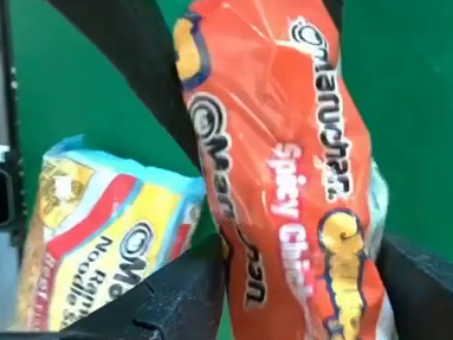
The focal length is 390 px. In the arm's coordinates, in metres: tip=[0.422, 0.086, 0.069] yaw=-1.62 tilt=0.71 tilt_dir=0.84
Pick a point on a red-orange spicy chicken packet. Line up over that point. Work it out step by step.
Red-orange spicy chicken packet: at (291, 174)
Where the gripper would land: (314, 258)
Offset right in the picture ≈ 0.011 m, after correcting for the viewing angle (in raw pixels, the point is left of the landing spot)
Offset up in the picture ≈ 0.020 m
Picture right, in the arm's axes = (cos(yaw), sin(yaw)) = (cos(-1.62), sin(-1.62)) = (-0.049, -0.999)
Picture up, in the arm's axes = (-sin(yaw), cos(yaw)) = (0.999, -0.049)
Move = offset right × picture right + offset up × picture up = 0.011 × (-0.049, -0.999) + 0.020 × (0.999, -0.049) = (0.019, -0.012) m
Target = tip + move = (0.422, 0.086) + (0.019, -0.012) = (0.441, 0.074) m
Distance to move = √(0.019² + (-0.012)²) = 0.022 m
Lined up to begin with (within 0.02 m)? 0.022 ≥ 0.02, so no
